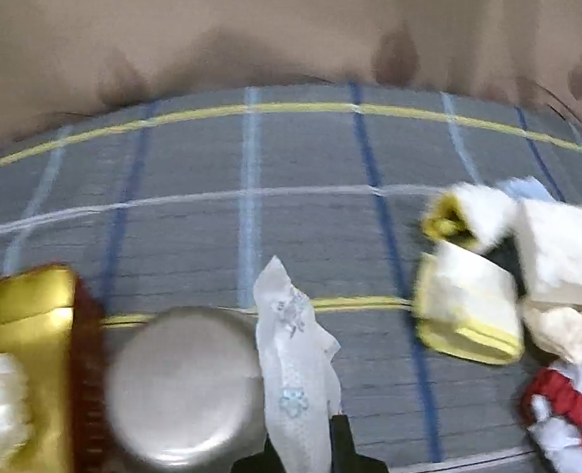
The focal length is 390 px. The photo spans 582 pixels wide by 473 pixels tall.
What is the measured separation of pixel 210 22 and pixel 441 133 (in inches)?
9.86

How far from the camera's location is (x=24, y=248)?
0.278m

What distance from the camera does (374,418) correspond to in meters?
0.196

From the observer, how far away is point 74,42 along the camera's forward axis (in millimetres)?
307

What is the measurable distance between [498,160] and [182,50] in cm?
33.1

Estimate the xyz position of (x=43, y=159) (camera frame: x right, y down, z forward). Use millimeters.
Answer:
(-262, -97, 352)

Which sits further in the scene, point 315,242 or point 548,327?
point 315,242

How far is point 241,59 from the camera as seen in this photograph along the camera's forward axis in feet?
1.190

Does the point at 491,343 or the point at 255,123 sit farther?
the point at 255,123

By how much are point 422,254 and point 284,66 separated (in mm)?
239

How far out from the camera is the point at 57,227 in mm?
291

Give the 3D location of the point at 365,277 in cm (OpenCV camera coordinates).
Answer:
(5.0, 2.7, 25.8)

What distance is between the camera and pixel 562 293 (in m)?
0.199

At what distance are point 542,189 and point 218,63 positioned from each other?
0.322 meters

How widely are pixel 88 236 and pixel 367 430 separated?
0.250m

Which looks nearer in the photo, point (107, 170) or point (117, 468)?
point (117, 468)

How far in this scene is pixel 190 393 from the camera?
0.167 m

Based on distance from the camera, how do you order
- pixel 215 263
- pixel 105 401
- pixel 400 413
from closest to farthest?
pixel 105 401 → pixel 400 413 → pixel 215 263

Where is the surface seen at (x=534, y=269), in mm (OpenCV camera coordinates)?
(154, 14, 211)

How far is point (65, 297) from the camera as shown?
23.0 centimetres

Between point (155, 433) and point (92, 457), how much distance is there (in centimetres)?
4.5

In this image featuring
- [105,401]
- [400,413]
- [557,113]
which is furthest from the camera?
[557,113]

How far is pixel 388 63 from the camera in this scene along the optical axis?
15.06 inches
